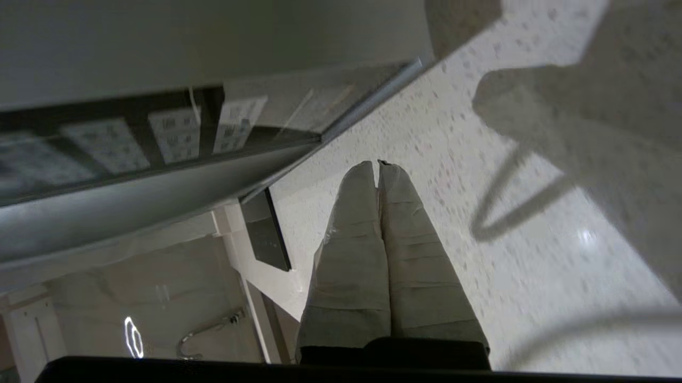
- How far is point (277, 340) from me, looking through this camera?
- 1.27 meters
- Which is farther from the spot the photo was taken from, point (278, 243) or point (146, 292)?
- point (146, 292)
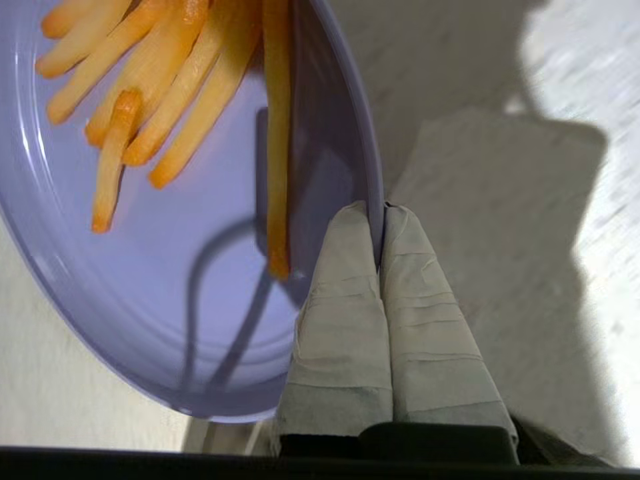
- How far is point (173, 71) from me, looking through this camera?
- 0.16 meters
- Which is farther from the spot the photo was taken from, point (283, 170) or point (157, 374)?
- point (157, 374)
